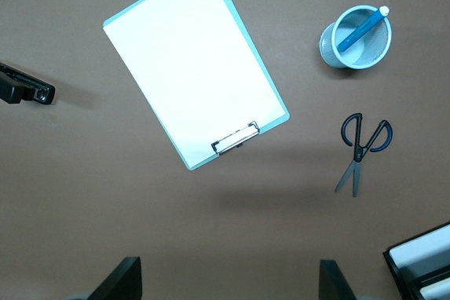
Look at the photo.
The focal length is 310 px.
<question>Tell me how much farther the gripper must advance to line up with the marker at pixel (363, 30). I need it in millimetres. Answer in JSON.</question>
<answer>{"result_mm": 319}</answer>
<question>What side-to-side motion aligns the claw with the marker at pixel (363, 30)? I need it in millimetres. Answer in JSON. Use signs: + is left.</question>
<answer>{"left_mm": -180}</answer>
